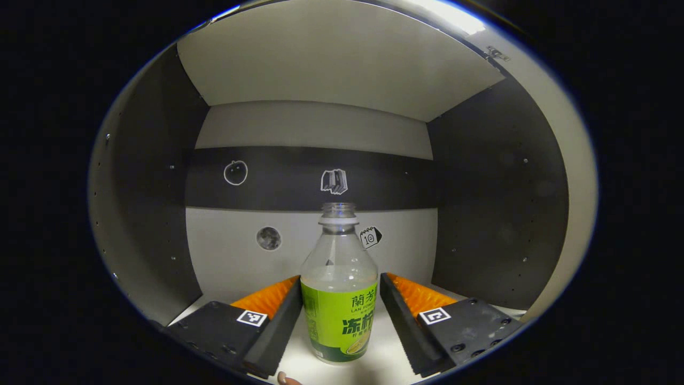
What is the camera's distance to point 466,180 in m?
0.251

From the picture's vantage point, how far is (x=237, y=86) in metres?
0.200

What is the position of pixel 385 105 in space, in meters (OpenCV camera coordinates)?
(0.090, -0.207, 0.293)

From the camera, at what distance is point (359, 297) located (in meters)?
0.100

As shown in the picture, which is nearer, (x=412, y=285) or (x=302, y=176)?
(x=412, y=285)

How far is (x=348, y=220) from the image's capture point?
121mm

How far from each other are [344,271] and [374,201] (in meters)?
0.194

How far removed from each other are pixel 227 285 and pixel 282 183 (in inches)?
9.43

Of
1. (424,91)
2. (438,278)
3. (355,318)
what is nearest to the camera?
(355,318)

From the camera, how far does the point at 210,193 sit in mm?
225

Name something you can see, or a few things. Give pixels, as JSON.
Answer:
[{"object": "clear uncapped bottle", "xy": [339, 299]}]

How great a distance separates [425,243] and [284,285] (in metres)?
0.294

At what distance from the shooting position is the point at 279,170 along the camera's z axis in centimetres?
25.5

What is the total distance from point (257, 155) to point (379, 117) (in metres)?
0.248

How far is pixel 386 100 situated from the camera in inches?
10.95

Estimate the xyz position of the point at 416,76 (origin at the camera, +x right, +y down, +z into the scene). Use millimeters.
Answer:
(123, -221, 194)

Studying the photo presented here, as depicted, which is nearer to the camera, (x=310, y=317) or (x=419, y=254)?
(x=310, y=317)

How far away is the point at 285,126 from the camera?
0.265 metres
